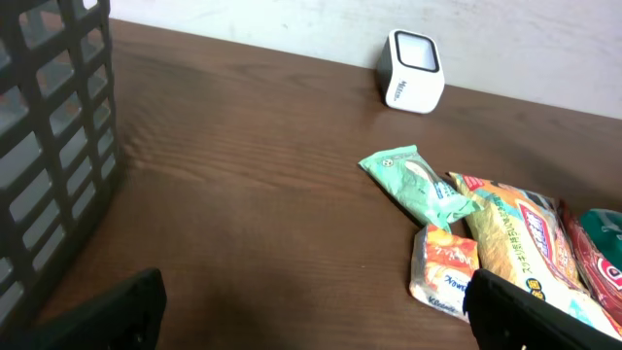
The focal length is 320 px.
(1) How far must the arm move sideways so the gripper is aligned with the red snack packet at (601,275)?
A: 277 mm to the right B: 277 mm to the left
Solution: A
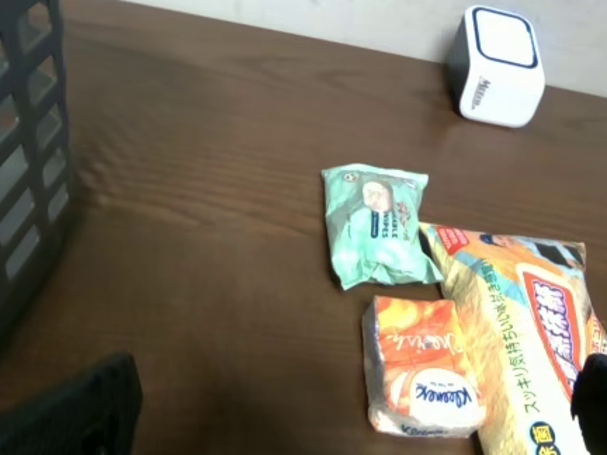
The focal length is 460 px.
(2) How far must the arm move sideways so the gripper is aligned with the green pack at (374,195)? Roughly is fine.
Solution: 14 mm to the right
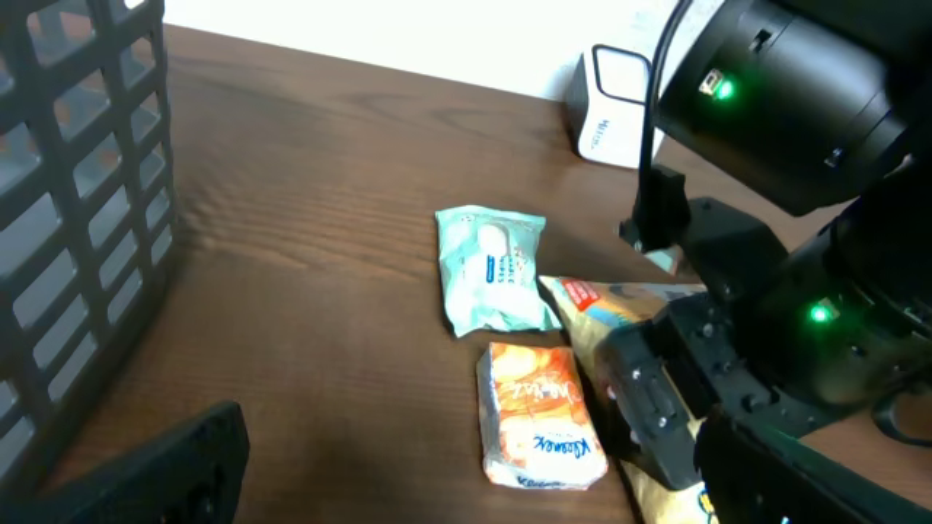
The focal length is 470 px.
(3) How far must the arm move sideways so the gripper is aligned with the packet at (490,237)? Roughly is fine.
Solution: 14 mm to the right
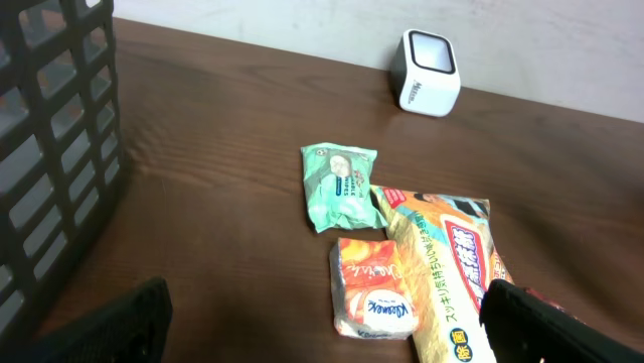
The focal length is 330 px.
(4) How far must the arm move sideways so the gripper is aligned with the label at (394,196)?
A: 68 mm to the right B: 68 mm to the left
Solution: A
